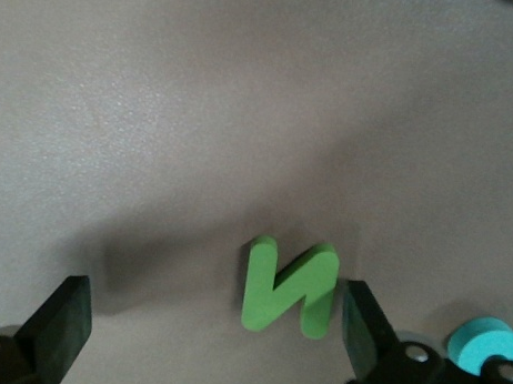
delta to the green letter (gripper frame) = 32 mm right, 16 mm up, 19 mm back
